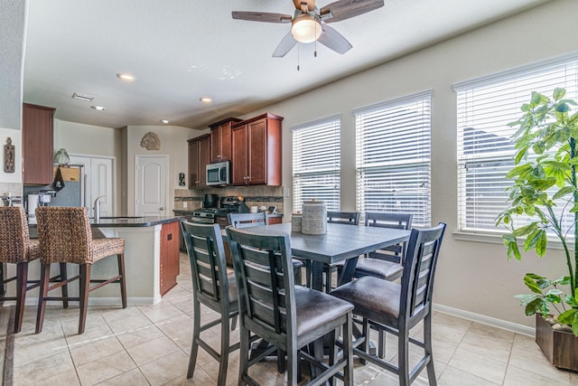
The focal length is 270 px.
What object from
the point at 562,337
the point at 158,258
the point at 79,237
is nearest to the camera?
the point at 562,337

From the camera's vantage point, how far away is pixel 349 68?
3.23 metres

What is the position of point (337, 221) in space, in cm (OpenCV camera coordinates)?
(50, 30, 284)

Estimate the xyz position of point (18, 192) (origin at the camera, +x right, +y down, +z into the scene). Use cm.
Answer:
(-350, -1, 353)

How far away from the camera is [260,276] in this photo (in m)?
1.20

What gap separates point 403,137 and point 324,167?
1.12 m

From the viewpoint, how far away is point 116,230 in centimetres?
285

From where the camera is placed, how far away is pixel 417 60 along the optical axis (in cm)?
286

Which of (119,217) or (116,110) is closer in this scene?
(119,217)

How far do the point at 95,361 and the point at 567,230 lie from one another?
11.5ft

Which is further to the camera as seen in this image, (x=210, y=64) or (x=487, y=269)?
(x=210, y=64)

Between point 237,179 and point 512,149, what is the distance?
11.9 ft

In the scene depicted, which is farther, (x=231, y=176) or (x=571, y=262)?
(x=231, y=176)

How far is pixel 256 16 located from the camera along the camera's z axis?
6.10 feet

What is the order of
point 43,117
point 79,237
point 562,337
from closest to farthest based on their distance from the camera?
point 562,337 → point 79,237 → point 43,117

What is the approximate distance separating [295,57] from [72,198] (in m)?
4.56

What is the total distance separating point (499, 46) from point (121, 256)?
3.96m

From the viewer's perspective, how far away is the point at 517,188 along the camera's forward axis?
191cm

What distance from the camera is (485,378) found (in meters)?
1.71

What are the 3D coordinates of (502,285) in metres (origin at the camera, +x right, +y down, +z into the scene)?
(1.83, 0.79, 2.34)

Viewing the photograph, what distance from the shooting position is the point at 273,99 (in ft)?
14.2

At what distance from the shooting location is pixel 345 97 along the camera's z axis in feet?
11.5

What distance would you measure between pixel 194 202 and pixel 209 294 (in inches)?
186
